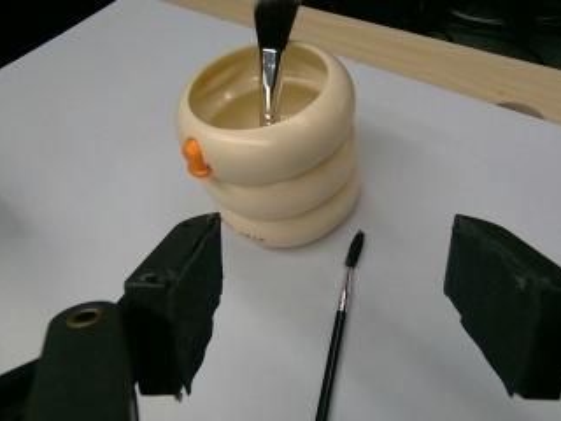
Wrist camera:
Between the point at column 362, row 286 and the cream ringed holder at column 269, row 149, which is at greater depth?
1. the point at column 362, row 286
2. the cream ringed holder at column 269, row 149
1.

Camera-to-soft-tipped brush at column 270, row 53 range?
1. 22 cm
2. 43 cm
1.

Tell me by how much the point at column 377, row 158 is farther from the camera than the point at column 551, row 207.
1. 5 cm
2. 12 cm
1.

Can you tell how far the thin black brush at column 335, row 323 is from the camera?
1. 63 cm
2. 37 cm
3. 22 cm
3.

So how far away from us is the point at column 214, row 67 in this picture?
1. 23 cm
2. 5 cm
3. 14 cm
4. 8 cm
1.

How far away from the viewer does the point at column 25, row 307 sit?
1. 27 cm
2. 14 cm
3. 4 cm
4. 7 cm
1.

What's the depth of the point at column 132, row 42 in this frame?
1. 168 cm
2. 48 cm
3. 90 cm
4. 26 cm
2.

